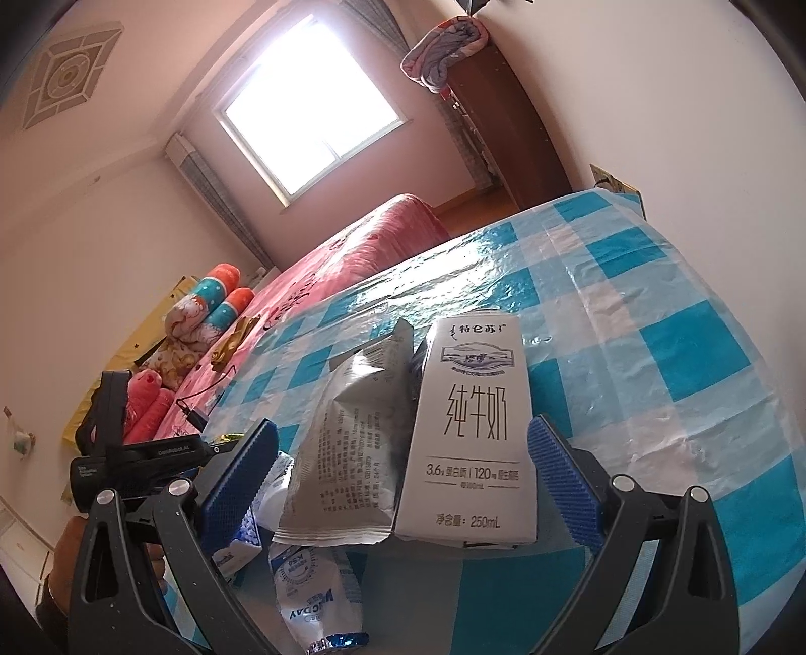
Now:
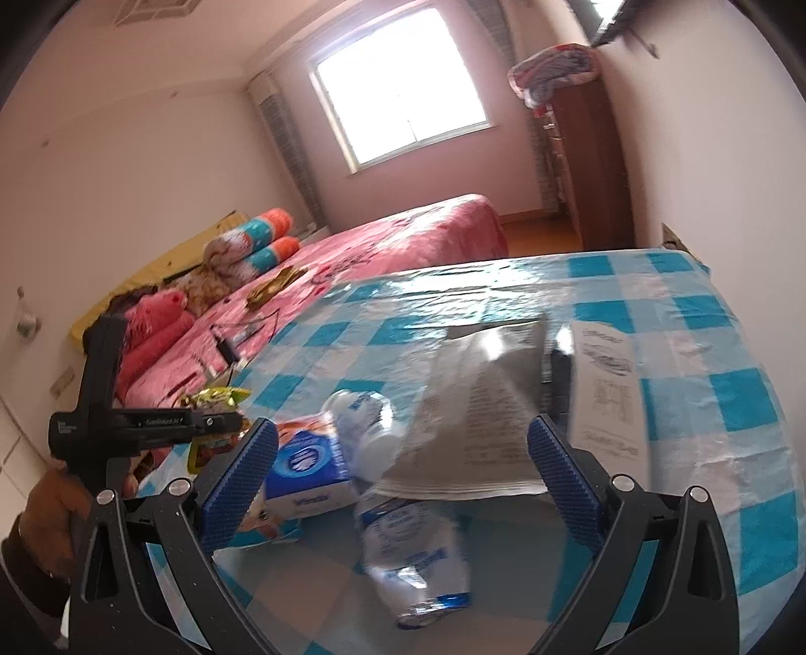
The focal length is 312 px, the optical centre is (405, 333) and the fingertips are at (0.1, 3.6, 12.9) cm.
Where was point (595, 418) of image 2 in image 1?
[448, 444]
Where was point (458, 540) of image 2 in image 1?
[345, 583]
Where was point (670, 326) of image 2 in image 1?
[583, 281]
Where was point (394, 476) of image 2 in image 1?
[284, 525]
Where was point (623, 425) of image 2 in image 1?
[492, 443]
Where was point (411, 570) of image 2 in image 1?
[310, 610]
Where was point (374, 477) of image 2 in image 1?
[274, 526]
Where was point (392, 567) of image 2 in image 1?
[297, 608]
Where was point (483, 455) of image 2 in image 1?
[333, 501]
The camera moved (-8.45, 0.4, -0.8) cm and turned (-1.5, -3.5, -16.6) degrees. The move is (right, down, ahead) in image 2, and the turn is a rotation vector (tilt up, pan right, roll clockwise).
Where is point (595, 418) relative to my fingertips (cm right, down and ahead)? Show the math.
Same point in image 1: (448, 444)
Lens distortion: too large to triangulate
Depth ≈ 13.0 cm
Right of the camera ≈ 9.5 cm
Down from the camera ≈ 4.2 cm
Offset = (right, down, depth) − fingertips = (9.5, 4.2, 13.0) − (0.1, 3.6, 12.9) = (9.4, 0.6, 0.1) cm
Between the fingers? no
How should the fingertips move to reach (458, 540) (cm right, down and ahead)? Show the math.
Same point in image 1: (345, 583)
Lens distortion: too large to triangulate
Depth ≈ 12.9 cm
Right of the camera ≈ 2.6 cm
Down from the camera ≈ 10.4 cm
Offset = (right, down, depth) − fingertips = (2.6, 10.4, 12.9) − (0.1, 3.6, 12.9) = (2.5, 6.8, 0.0) cm
Between the fingers? no
